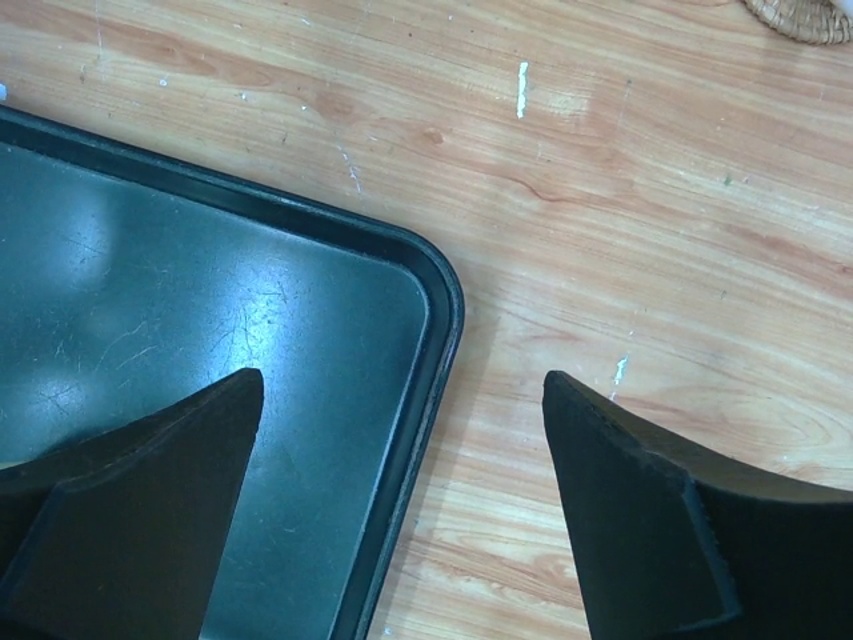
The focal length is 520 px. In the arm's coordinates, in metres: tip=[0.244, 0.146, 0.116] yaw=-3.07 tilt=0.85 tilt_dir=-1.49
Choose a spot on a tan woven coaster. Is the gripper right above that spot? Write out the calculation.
Tan woven coaster: pixel (807, 20)
Going straight down, the gripper lands at: (410, 353)
Gap right in the picture ≈ 0.183 m
Gap up in the picture ≈ 0.154 m
Picture right, in the arm's axes = (cos(yaw), sin(yaw)) = (cos(-3.07), sin(-3.07)) = (-0.997, -0.072)
Picture up, in the arm's axes = (-sin(yaw), cos(yaw)) = (0.072, -0.997)
Move = gap right · picture right + gap up · picture up = 0.183 · (-0.997, -0.072) + 0.154 · (0.072, -0.997) = (-0.171, -0.167) m
Goal = tip + move = (0.244, 0.146) + (-0.171, -0.167) = (0.073, -0.021) m
Distance to move = √((-0.171)² + (-0.167)²) = 0.239 m
Lined up (within 0.02 m)? 0.239 ≥ 0.02, so no
